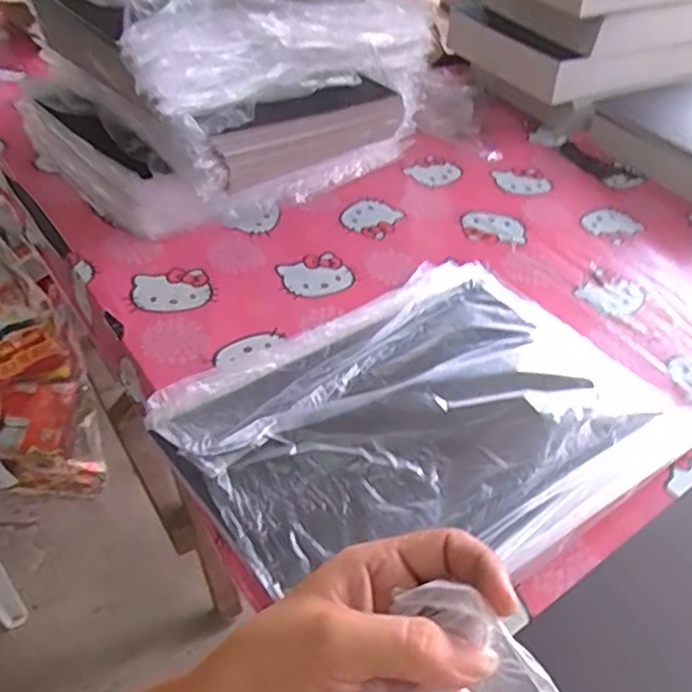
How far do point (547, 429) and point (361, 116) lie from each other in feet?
1.47

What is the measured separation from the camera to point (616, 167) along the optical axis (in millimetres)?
985

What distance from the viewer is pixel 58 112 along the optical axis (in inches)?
33.56

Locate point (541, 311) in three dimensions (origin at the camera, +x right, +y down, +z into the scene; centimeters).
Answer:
(20.8, -3.7, 70.5)

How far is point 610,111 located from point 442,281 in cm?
49.0

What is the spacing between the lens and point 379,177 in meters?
0.92

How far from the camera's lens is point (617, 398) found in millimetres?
595

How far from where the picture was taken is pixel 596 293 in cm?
75.2

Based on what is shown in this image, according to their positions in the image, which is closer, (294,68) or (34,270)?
(294,68)

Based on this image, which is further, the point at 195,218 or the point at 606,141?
the point at 606,141

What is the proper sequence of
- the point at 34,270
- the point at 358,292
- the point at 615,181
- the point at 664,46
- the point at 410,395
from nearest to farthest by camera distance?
the point at 410,395
the point at 358,292
the point at 615,181
the point at 664,46
the point at 34,270

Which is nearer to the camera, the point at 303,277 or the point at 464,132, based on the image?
the point at 303,277

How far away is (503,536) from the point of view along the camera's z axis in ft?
1.56

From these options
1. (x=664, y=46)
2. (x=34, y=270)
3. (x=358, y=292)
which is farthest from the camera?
(x=34, y=270)

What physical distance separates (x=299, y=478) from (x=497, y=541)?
158 mm

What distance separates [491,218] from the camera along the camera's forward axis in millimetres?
859

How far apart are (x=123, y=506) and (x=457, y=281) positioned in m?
1.16

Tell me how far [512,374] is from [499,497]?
12.9 cm

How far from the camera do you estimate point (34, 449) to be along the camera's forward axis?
112.1 cm

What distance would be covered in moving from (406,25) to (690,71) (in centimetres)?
58.2

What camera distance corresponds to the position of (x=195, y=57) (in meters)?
0.69

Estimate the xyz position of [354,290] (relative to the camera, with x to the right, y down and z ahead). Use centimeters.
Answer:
(1.0, -6.0, 73.8)

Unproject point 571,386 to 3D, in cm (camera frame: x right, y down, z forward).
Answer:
(20.4, 3.7, 59.6)
